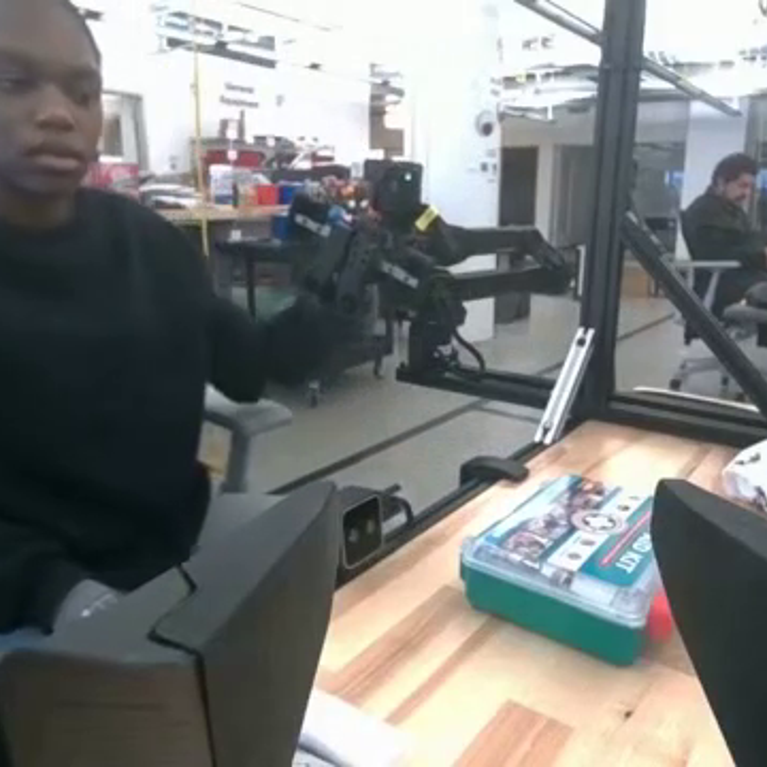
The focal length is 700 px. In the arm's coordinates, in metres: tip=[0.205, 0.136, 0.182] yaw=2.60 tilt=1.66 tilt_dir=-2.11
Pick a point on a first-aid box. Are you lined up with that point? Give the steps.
First-aid box: pixel (567, 559)
Going straight down, the gripper lands: below the image
Gap right in the image ≈ 0.083 m
Gap up in the image ≈ 0.275 m
Image right, in the arm's axes = (cos(yaw), sin(yaw)) = (cos(2.60), sin(2.60)) = (-0.857, 0.516)
Image up, in the arm's axes = (-sin(yaw), cos(yaw)) = (-0.516, -0.857)
Move = gap right × image right + gap up × image up = 0.083 × (-0.857, 0.516) + 0.275 × (-0.516, -0.857) = (-0.213, -0.193) m
New position = tip + move = (0.205, 0.136) + (-0.213, -0.193) = (-0.008, -0.057) m
Length of the move = √((-0.213)² + (-0.193)²) = 0.287 m
Lined up (within 0.02 m)? 0.287 ≥ 0.02, so no
